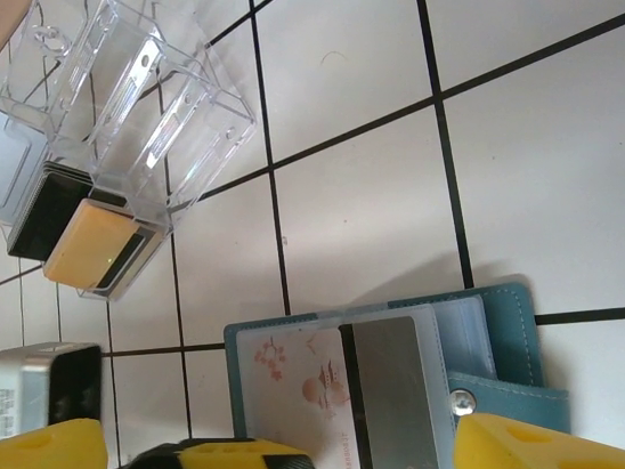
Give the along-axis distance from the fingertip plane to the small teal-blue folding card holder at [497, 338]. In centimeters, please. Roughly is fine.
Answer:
Approximately 8 cm.
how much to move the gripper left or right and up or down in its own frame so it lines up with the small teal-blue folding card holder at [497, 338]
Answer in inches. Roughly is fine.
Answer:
Move the gripper 3 in to the right and 1 in down.
